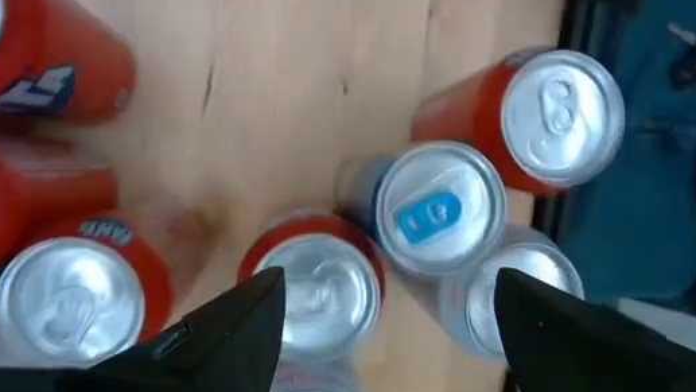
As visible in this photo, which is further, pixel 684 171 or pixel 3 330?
pixel 684 171

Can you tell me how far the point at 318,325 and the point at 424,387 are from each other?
0.585 feet

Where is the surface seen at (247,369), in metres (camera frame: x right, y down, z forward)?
(-0.019, 0.032, 0.078)

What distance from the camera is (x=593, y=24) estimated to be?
0.304 metres

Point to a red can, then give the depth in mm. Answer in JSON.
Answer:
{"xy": [312, 283], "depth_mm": 171}

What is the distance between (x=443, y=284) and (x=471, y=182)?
2.04 inches

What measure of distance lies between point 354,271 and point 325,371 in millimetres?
54

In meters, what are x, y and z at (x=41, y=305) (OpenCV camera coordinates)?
(-0.114, 0.040, 0.156)

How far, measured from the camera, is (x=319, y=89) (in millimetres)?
286

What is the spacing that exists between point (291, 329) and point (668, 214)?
1.684ft

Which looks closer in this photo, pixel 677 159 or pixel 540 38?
pixel 540 38

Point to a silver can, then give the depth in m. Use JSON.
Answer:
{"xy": [482, 299], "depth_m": 0.184}

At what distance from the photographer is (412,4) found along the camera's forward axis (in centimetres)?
29.1

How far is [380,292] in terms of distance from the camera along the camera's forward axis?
0.184 m

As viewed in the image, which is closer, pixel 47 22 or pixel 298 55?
pixel 47 22

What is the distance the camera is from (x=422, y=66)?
295 mm

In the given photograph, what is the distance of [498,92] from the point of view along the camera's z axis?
7.15 inches

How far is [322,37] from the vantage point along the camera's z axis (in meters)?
0.284

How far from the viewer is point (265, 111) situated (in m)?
0.282
